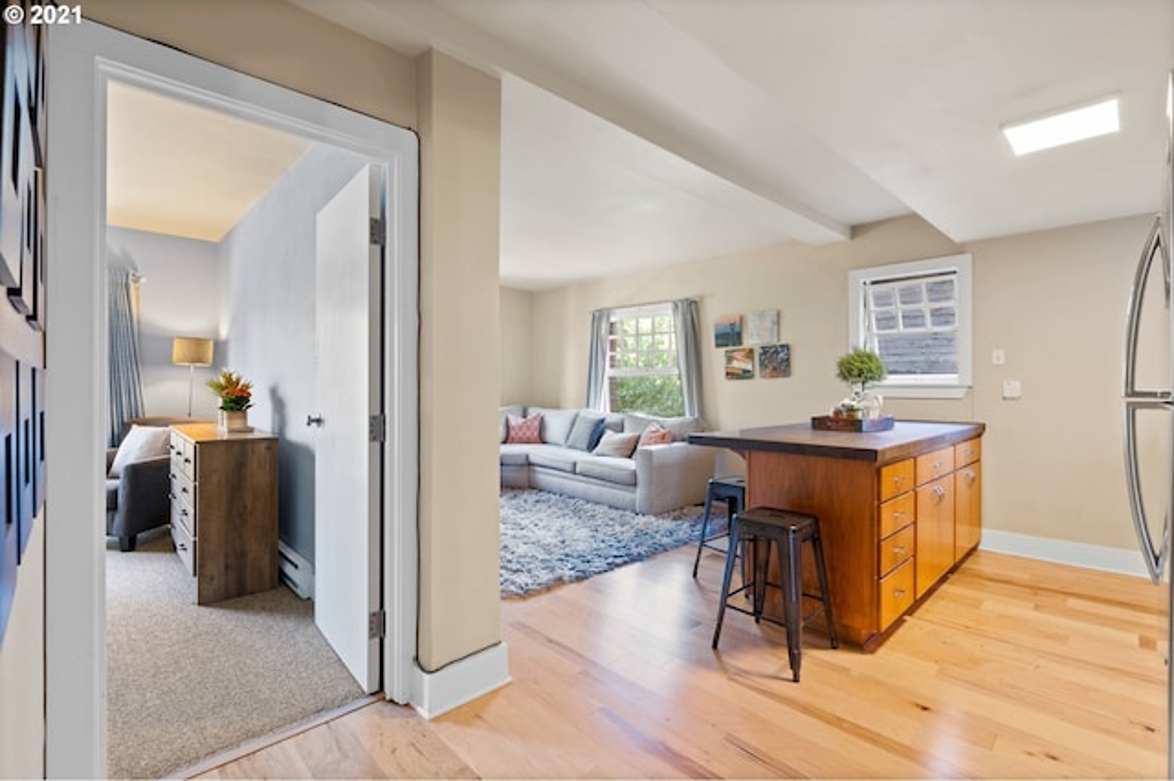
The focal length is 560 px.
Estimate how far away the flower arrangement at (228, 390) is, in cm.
335.9
